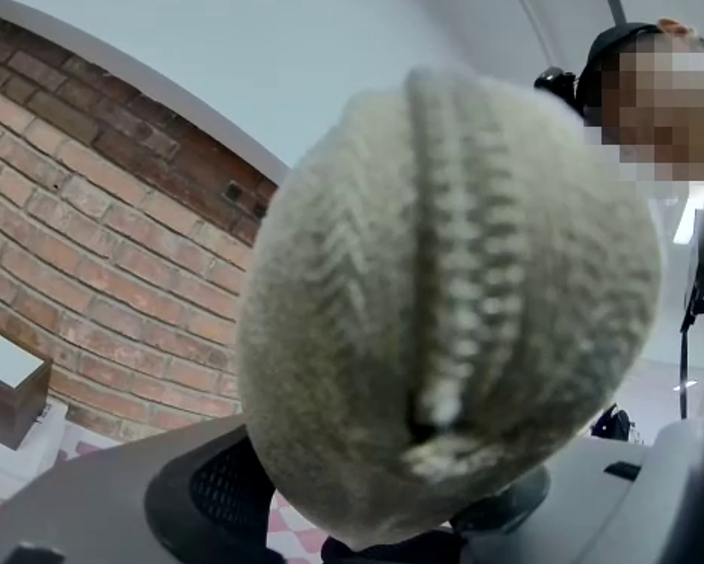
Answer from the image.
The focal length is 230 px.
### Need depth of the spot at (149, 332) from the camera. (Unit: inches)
14.3 inches.

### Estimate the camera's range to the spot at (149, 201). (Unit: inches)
14.2 inches.

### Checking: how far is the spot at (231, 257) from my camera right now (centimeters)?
47.4 centimeters.

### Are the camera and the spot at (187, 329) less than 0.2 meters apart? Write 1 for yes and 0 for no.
0

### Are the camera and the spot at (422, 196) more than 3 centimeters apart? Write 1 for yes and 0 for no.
1

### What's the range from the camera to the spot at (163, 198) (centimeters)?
37.7 centimeters.

